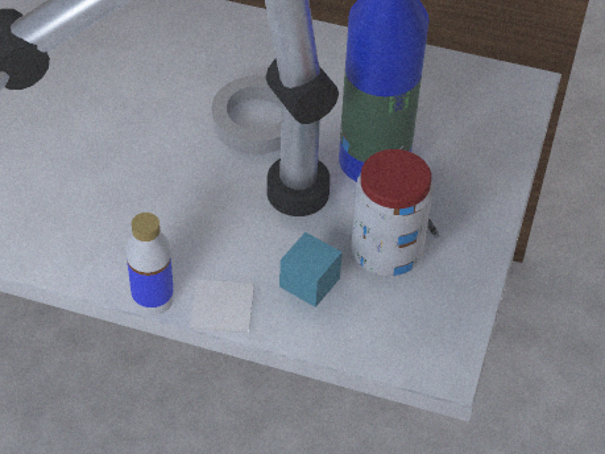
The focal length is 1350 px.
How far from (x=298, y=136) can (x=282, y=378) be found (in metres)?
0.75

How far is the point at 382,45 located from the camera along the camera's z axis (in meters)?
1.47

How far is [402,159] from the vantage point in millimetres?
1499

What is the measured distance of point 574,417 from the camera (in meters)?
2.16

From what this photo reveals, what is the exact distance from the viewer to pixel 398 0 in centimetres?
145.2

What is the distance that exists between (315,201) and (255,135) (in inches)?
5.08

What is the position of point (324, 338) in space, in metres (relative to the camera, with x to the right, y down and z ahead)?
(0.025, 0.124, 1.511)

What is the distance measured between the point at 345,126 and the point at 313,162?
6.8cm

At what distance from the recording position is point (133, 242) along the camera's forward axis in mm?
1444

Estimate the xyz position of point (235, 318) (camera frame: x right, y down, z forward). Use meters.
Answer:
(-0.075, 0.103, 1.519)

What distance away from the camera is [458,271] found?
5.166 feet

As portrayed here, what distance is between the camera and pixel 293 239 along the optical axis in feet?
5.24

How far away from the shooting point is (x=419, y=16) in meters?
1.48
